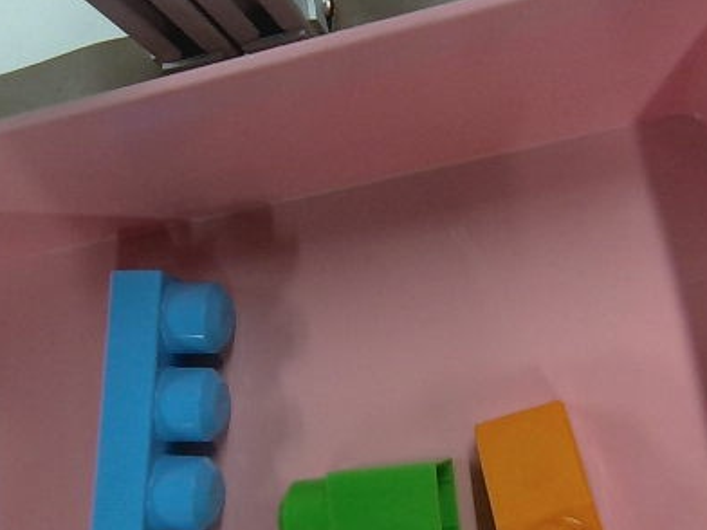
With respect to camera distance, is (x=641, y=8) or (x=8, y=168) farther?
(x=8, y=168)

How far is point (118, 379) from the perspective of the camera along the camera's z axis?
12.08 inches

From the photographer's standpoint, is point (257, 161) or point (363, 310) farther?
point (363, 310)

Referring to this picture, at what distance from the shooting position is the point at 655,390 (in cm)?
28.5

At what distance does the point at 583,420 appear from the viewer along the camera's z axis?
29.0 centimetres

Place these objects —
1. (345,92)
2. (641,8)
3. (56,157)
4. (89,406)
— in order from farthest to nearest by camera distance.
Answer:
1. (89,406)
2. (56,157)
3. (345,92)
4. (641,8)

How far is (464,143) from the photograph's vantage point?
11.92 inches

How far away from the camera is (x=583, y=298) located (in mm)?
297

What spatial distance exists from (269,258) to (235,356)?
41 mm

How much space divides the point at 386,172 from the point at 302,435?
10.6cm

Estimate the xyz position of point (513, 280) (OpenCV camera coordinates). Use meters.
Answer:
(0.059, 0.006, 0.305)

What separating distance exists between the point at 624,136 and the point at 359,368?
0.132 m

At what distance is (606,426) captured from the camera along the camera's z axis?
0.942 ft

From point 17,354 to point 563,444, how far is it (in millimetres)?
229

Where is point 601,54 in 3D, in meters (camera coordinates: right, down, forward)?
(0.076, -0.065, 0.253)

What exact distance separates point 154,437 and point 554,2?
199mm

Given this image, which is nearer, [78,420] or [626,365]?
[626,365]

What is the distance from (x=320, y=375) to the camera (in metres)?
0.320

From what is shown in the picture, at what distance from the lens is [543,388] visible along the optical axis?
0.969 feet

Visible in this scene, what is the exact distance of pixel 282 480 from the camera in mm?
317

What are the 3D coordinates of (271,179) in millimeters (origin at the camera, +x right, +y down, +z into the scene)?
(-31, -32, 316)

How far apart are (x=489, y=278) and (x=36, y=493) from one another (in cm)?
20.2

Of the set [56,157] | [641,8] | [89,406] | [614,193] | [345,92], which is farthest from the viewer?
[89,406]
